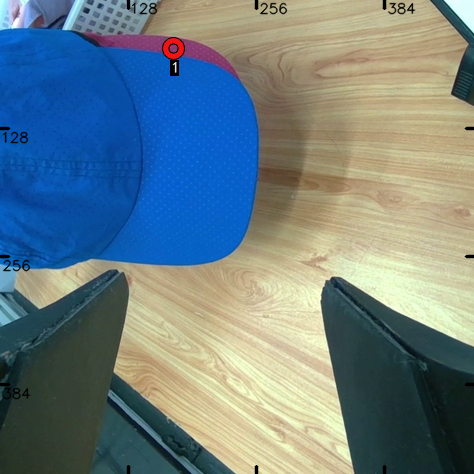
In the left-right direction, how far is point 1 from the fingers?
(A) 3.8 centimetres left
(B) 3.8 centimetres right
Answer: A
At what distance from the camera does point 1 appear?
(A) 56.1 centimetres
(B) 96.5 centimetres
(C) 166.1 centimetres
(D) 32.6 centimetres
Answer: D
